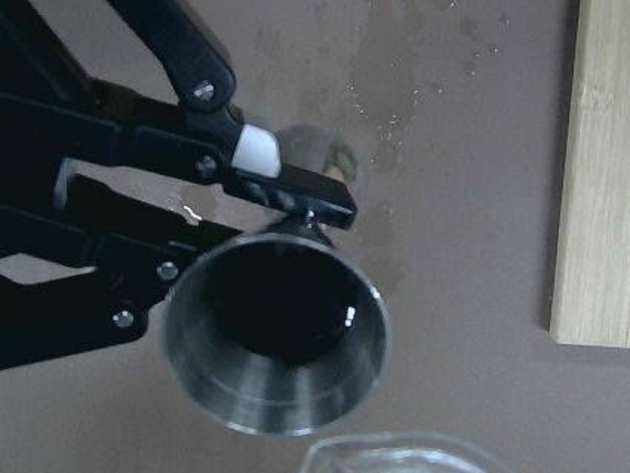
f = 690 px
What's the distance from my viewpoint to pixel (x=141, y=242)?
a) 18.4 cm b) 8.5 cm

a)

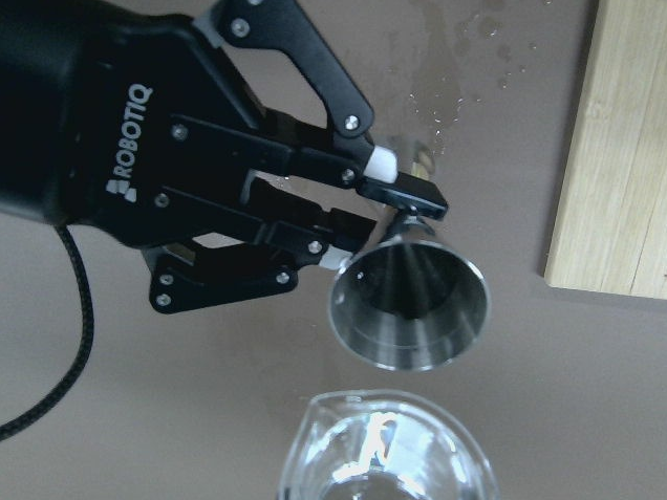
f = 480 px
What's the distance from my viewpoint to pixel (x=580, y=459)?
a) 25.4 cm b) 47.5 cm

b)

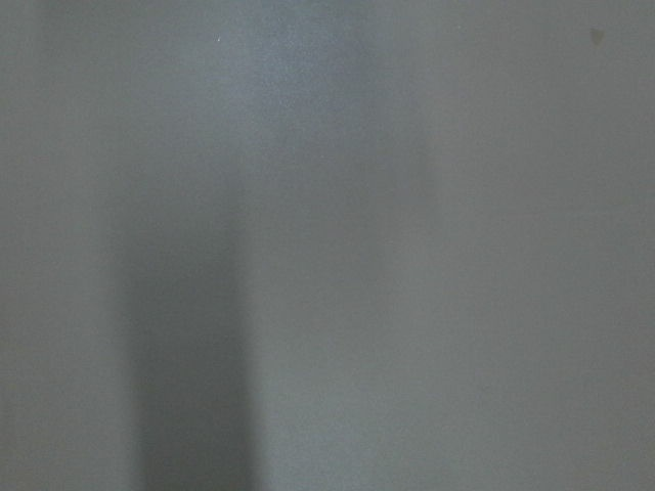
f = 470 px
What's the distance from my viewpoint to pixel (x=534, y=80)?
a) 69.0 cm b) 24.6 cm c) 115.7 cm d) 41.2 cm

d)

